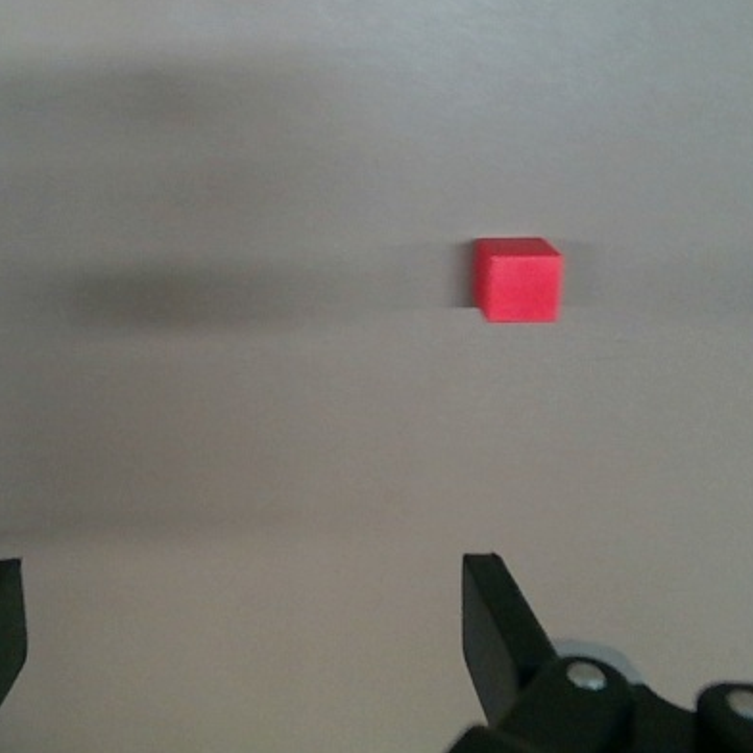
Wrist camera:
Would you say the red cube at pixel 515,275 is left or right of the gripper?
Right.
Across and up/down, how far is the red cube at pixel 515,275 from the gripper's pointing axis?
Right 4.8 in, up 1.9 in.
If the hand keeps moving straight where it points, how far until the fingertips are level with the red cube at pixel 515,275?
~8.2 in.
